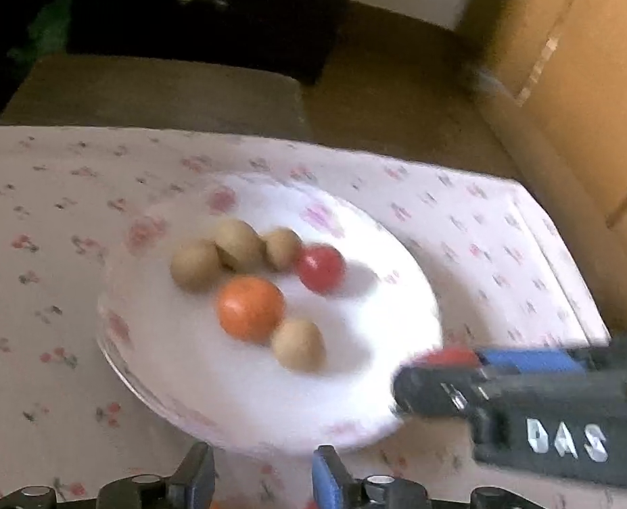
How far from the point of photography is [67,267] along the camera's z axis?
0.267 metres

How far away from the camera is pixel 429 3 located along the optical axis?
1314mm

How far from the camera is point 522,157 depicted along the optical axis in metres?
1.083

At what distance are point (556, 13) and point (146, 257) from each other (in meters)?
1.088

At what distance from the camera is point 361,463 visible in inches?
9.17

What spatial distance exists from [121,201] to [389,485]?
27.3cm

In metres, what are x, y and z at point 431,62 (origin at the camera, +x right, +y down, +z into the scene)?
(0.353, -0.577, 1.403)

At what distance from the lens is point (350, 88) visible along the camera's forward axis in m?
1.126

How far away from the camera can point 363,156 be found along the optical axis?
41.3 cm

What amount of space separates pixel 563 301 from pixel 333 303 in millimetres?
201

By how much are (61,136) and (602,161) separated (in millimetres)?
895

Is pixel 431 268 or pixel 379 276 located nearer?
pixel 379 276

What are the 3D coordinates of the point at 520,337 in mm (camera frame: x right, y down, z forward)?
(144, 53, 328)

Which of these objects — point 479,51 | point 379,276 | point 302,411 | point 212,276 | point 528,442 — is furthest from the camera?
point 479,51

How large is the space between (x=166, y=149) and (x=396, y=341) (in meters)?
0.215

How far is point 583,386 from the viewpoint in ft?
0.340

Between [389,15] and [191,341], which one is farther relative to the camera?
[389,15]

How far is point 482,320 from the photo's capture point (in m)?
0.329

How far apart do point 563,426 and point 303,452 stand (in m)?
0.123

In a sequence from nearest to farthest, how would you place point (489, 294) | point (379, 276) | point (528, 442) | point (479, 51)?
point (528, 442) → point (379, 276) → point (489, 294) → point (479, 51)

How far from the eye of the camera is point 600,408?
0.290ft

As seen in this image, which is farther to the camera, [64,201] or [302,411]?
[64,201]

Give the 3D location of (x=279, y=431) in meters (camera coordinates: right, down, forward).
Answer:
(-0.015, 0.081, 0.222)
